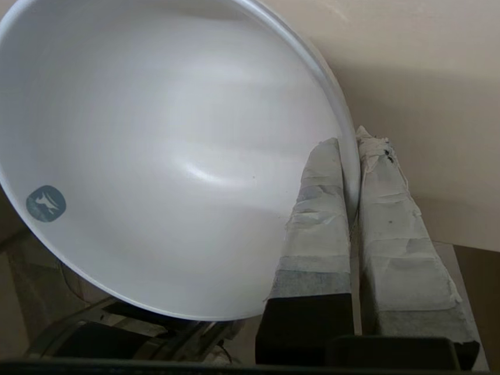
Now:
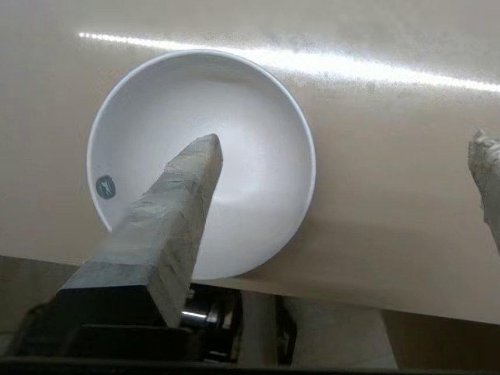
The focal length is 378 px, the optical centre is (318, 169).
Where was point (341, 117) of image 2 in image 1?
out of view
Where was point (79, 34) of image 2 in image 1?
out of view
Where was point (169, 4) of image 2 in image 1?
out of view
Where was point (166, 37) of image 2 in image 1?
out of view
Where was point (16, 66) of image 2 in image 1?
out of view
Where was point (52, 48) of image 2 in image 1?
out of view
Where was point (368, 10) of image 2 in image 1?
out of view
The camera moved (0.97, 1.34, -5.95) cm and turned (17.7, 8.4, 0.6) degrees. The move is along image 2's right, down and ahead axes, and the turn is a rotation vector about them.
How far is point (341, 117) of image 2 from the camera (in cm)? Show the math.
In image 1: out of view, so can't triangulate
Estimated depth ~ 24.7 cm
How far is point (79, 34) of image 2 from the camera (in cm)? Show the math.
In image 1: out of view, so can't triangulate
Estimated depth ~ 24.7 cm
